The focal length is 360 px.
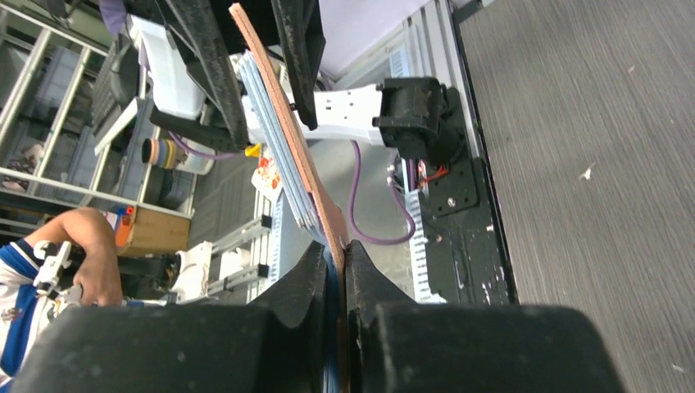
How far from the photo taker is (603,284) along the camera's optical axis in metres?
0.343

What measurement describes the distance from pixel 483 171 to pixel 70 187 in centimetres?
363.2

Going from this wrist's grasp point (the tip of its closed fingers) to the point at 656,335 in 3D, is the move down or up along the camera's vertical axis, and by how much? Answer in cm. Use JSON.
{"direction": "down", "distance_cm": 9.9}

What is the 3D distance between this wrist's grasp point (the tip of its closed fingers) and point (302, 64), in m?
0.074

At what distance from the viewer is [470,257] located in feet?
1.472

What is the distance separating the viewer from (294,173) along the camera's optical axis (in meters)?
0.107

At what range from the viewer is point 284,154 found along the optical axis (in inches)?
4.19

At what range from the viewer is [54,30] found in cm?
319.8

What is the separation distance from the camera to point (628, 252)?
1.100ft

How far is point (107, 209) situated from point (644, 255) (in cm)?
393.2

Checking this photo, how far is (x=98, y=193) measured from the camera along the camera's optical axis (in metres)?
3.173

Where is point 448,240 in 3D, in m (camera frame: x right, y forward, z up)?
(0.142, 0.476, -0.053)

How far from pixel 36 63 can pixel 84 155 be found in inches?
34.65

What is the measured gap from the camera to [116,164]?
11.203ft

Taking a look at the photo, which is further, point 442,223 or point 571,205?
point 442,223

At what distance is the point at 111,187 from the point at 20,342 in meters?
3.027

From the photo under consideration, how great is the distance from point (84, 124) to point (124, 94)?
11.653 feet

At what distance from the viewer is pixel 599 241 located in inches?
13.95

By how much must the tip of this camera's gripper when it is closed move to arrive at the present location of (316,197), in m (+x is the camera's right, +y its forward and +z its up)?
(-0.005, -0.046, 0.019)

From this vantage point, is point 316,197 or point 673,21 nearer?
point 316,197

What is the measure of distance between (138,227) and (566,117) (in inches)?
141.73

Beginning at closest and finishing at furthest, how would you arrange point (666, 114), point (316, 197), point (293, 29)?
point (316, 197) < point (293, 29) < point (666, 114)

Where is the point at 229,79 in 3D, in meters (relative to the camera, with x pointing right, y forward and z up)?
(-0.044, 0.139, 0.048)

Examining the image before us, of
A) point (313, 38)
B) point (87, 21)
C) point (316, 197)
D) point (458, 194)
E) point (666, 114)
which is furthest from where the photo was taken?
point (87, 21)

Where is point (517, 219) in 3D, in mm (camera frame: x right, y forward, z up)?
(208, 421, -22)

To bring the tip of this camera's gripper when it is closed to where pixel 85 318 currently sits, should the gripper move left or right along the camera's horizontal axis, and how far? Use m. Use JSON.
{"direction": "left", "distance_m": 0.022}

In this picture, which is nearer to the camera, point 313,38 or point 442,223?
point 313,38
